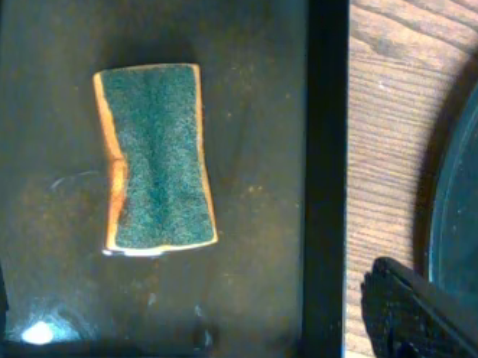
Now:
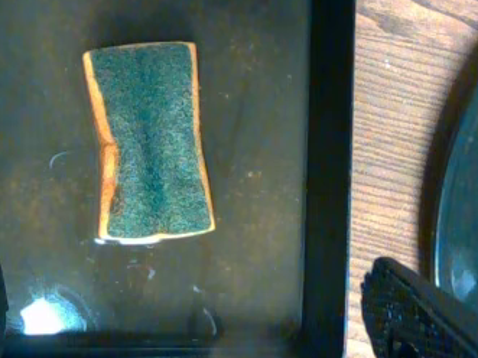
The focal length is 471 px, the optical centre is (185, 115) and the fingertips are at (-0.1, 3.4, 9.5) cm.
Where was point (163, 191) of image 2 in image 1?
[169, 203]
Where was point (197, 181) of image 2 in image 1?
[200, 194]
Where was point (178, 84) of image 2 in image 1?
[183, 103]
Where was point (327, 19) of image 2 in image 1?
[322, 43]
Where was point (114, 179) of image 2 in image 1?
[123, 192]
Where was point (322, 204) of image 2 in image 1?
[319, 216]
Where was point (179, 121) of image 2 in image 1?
[184, 138]
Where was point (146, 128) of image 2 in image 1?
[153, 144]
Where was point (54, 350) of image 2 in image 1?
out of view
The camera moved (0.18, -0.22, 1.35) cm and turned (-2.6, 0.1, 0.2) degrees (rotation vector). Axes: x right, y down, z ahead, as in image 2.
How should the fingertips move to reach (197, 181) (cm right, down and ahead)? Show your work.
Same point in image 1: (200, 194)
Lens distortion: small
Without the rotation = (200, 194) rotated by (2.6, -0.1, -0.2) degrees = (199, 172)
Shift in y = 172 - 181 = -9 px, too small to triangulate
Estimated depth ≈ 21.7 cm
Right of the camera = (x - centre x) * depth / focal length = (197 - 185) * 21.7 / 471 = 0.6 cm
Down from the camera = (y - centre y) * depth / focal length = (181 - 115) * 21.7 / 471 = 3.0 cm
From the fingertips = (right, down, depth) - fingertips = (0.6, 3.0, 21.7) - (-0.1, 3.4, 9.5) = (0.7, -0.4, 12.2) cm
Would the fingertips close on that exact spot? no
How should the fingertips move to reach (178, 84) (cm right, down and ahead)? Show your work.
Same point in image 1: (183, 103)
Lens distortion: small
Without the rotation = (183, 103) rotated by (2.6, -0.1, -0.2) degrees = (182, 82)
Shift in x = 182 - 178 = 4 px, too small to triangulate
Estimated depth ≈ 21.7 cm
Right of the camera = (x - centre x) * depth / focal length = (178 - 185) * 21.7 / 471 = -0.3 cm
Down from the camera = (y - centre y) * depth / focal length = (84 - 115) * 21.7 / 471 = -1.4 cm
From the fingertips = (right, down, depth) - fingertips = (-0.3, -1.4, 21.7) - (-0.1, 3.4, 9.5) = (-0.2, -4.8, 12.2) cm
Would the fingertips close on that exact spot? no
